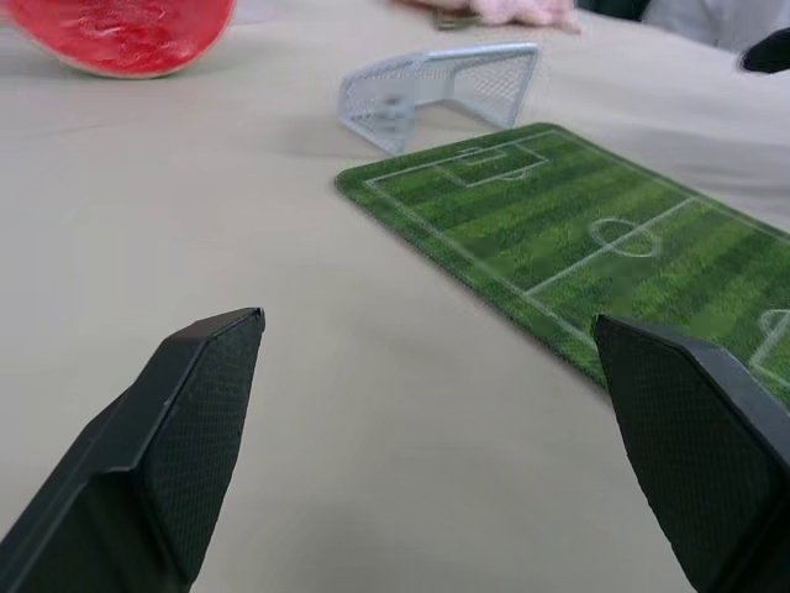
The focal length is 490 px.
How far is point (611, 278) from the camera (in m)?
0.21
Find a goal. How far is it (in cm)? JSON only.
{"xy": [438, 87], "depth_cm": 36.2}
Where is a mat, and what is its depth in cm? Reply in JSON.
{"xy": [593, 236], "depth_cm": 23.4}
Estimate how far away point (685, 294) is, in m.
0.20
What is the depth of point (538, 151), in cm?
30.9
